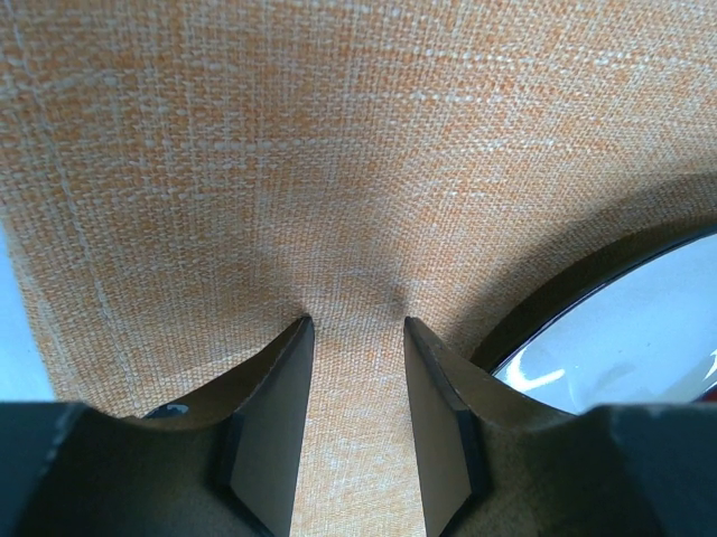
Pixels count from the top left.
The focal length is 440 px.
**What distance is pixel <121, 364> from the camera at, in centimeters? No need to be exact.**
Maybe 12 centimeters.

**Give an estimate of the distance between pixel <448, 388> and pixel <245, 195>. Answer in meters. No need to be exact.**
It's about 0.06 meters.

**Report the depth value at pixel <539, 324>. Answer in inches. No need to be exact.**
Pixel <539, 324> sits about 6 inches away.

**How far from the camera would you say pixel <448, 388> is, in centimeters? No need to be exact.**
Its depth is about 8 centimeters.

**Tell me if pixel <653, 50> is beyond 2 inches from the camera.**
Yes

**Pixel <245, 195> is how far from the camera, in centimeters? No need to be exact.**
Looks like 10 centimeters.

